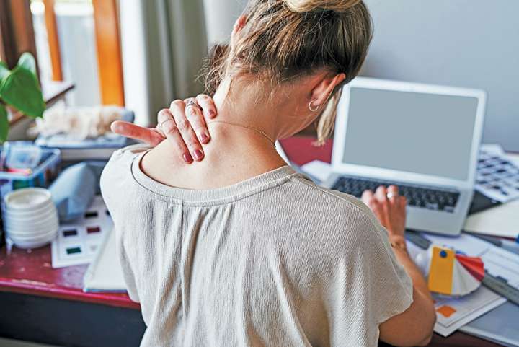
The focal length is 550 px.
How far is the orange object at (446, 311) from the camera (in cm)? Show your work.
Edges: (436, 311), (456, 311)
Actual size ≈ 3.6 cm
Apparent size = 456 − 436 = 20 px
Depth = focal length × actual size ÷ apparent size = 550 × 3.6 ÷ 20 = 99.0 cm
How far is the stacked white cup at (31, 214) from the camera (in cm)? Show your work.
Edges: (31, 187), (31, 249)
Actual size ≈ 13.5 cm
Apparent size = 249 − 187 = 62 px
Depth = focal length × actual size ÷ apparent size = 550 × 13.5 ÷ 62 = 119.8 cm
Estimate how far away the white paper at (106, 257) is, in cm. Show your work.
Edges: (112, 227), (112, 292)
Actual size ≈ 13.1 cm
Apparent size = 292 − 227 = 65 px
Depth = focal length × actual size ÷ apparent size = 550 × 13.1 ÷ 65 = 110.8 cm
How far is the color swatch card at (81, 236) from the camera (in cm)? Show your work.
Edges: (100, 195), (62, 267)
Actual size ≈ 18.6 cm
Apparent size = √((100 − 62)² + (267 − 195)²) = 81 px
Depth = focal length × actual size ÷ apparent size = 550 × 18.6 ÷ 81 = 126.3 cm
